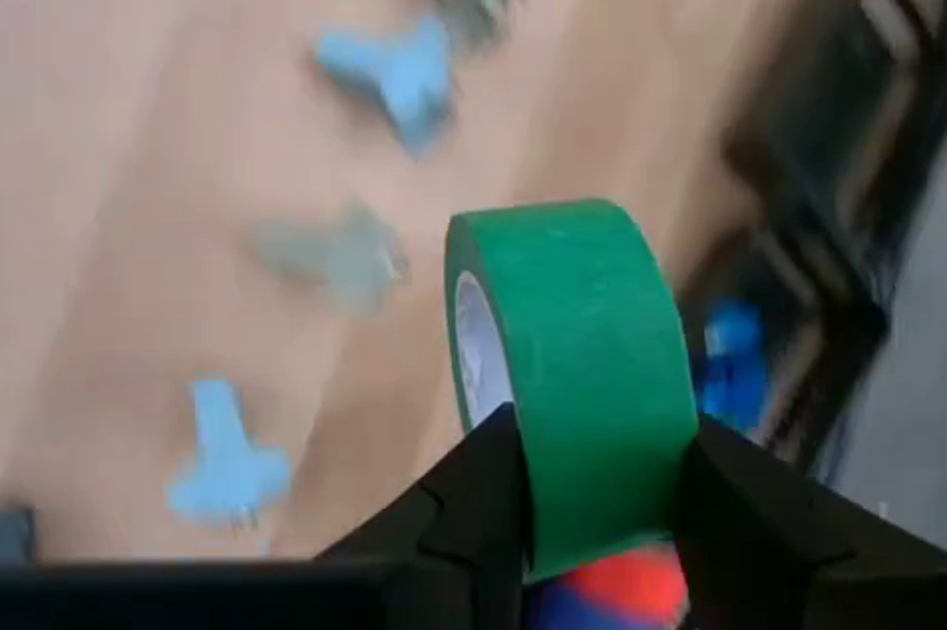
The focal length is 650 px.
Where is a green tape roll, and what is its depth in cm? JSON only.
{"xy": [566, 326], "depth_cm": 8.8}
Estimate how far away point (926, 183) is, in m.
0.36
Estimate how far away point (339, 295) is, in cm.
25.9
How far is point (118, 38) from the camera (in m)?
0.21
